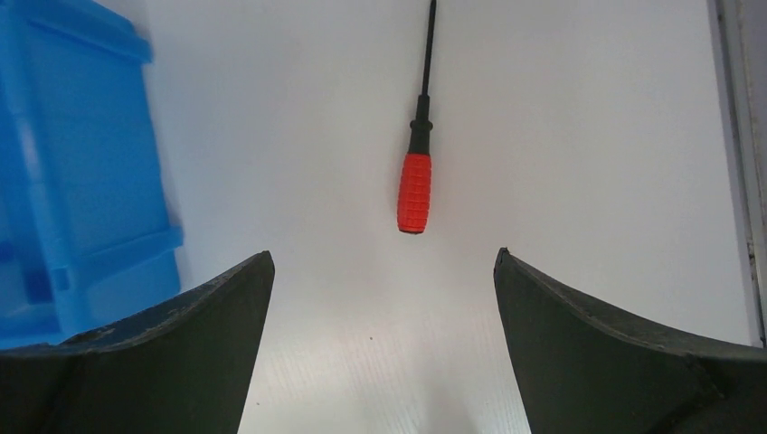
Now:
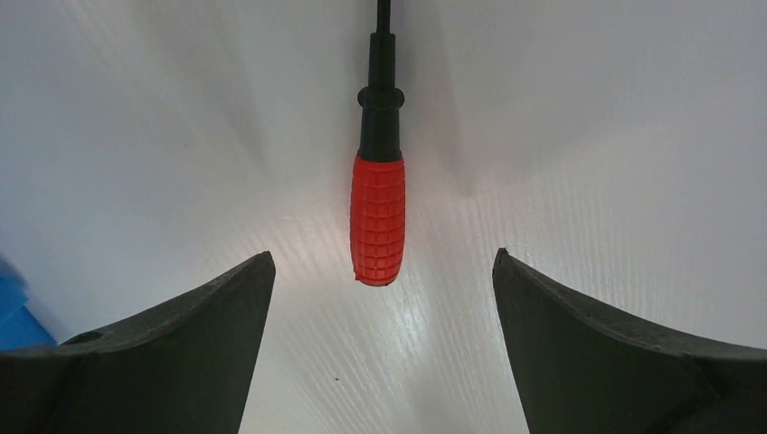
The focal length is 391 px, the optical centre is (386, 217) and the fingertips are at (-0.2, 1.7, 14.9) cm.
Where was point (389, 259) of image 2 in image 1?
[421, 213]
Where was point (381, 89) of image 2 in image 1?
[421, 120]
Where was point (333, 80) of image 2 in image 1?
[393, 119]
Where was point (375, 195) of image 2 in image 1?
[416, 172]
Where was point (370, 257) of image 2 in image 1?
[410, 210]
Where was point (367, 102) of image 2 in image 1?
[414, 126]
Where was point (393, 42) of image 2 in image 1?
[428, 100]
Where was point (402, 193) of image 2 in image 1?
[430, 177]
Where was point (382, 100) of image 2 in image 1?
[422, 124]
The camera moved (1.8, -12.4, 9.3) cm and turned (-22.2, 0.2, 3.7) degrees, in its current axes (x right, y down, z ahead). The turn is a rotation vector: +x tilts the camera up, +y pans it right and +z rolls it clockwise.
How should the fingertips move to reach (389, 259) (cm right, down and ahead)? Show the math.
Match in image 1: (421, 213)
Lens distortion: small
Corrected for the turn = (421, 213) rotated by (22.2, -0.2, -3.7) degrees = (417, 50)
Parallax in y = 50 − 259 = -209 px
Pixels from centre = 50 − 217 = -167 px
Depth = (focal length × move down − pixels from centre × move ahead) ÷ parallax = (391 × (-12.4) − (-167) × 9.3) ÷ (-209) = (-4848.4 − (-1553.1)) ÷ (-209) = -3295.3 ÷ (-209) = 15.8 cm
Right of the camera = (x − centre x) × depth ÷ focal length = (389 − 386) × 15.8 ÷ 391 = 0.1 cm
Down from the camera = (y − centre y) × depth ÷ focal length = (259 − 217) × 15.8 ÷ 391 = 1.7 cm
Offset = (right, down, depth) − fingertips = (0.1, 1.7, 15.8) − (-0.2, 1.7, 14.9) = (0.3, 0.0, 0.9) cm
Between the fingers? maybe
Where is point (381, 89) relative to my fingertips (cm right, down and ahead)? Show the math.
Match in image 1: (421, 120)
Lens distortion: small
Corrected for the turn = (421, 120) rotated by (22.2, -0.2, -3.7) degrees = (413, -71)
Parallax in y = -71 − 89 = -160 px
Pixels from centre = -71 − 217 = -288 px
Depth = (focal length × move down − pixels from centre × move ahead) ÷ parallax = (391 × (-12.4) − (-288) × 9.3) ÷ (-160) = (-4848.4 − (-2678.4)) ÷ (-160) = -2170 ÷ (-160) = 13.6 cm
Right of the camera = (x − centre x) × depth ÷ focal length = (381 − 386) × 13.6 ÷ 391 = -0.2 cm
Down from the camera = (y − centre y) × depth ÷ focal length = (89 − 217) × 13.6 ÷ 391 = -4.5 cm
Offset = (right, down, depth) − fingertips = (-0.2, -4.5, 13.6) − (-0.2, 1.7, 14.9) = (0.0, -6.2, -1.3) cm
Between the fingers? no
